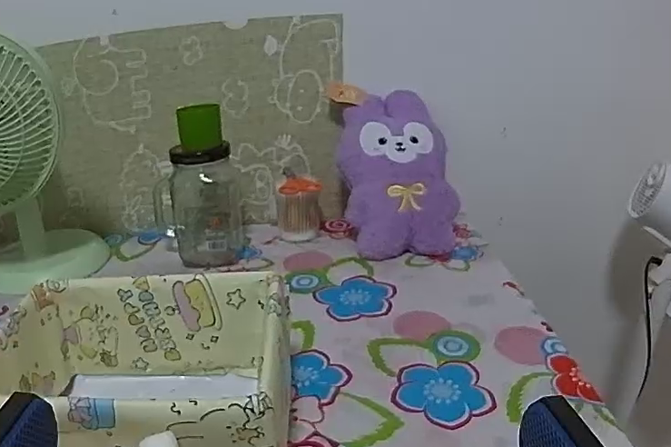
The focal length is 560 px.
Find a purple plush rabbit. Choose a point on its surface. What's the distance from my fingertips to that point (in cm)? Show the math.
Where the fingertips would meet: at (291, 394), depth ≈ 12.9 cm
Purple plush rabbit: at (389, 153), depth ≈ 64.5 cm
Ahead = object depth − fingertip depth = 64.5 − 12.9 = 51.6 cm
Right of the fingertips ≈ 11.9 cm
Down from the fingertips ≈ -13.8 cm
Straight-line distance = √(ahead² + right² + down²) = √(51.6² + 11.9² + (-13.8)²) = 54.7 cm
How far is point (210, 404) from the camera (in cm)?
27.0
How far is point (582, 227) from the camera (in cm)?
79.0
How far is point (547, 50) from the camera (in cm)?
69.3
